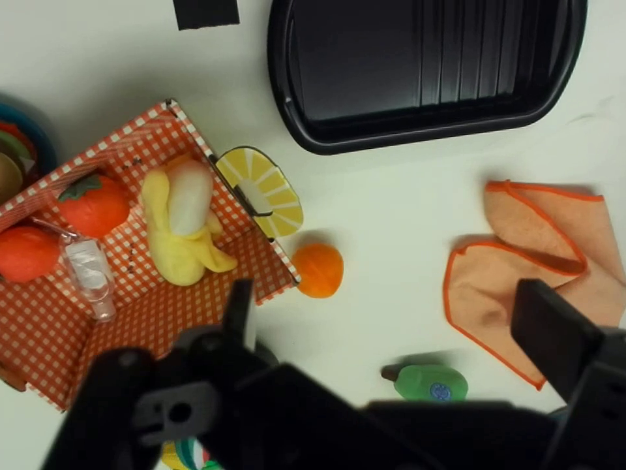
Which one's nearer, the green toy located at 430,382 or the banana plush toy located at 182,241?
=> Checking the green toy located at 430,382 against the banana plush toy located at 182,241, the one with less depth is the banana plush toy.
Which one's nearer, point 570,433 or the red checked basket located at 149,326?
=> Checking point 570,433 against the red checked basket located at 149,326, the one with less depth is point 570,433.
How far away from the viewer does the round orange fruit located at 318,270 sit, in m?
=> The depth of the round orange fruit located at 318,270 is 0.467 m.
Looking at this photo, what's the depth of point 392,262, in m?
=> The estimated depth of point 392,262 from the camera is 0.520 m.
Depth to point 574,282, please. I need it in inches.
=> Along the camera's viewing axis, point 574,282 is 20.1 in out.
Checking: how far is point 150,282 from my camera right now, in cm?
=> In this image, the depth of point 150,282 is roughly 48.4 cm.
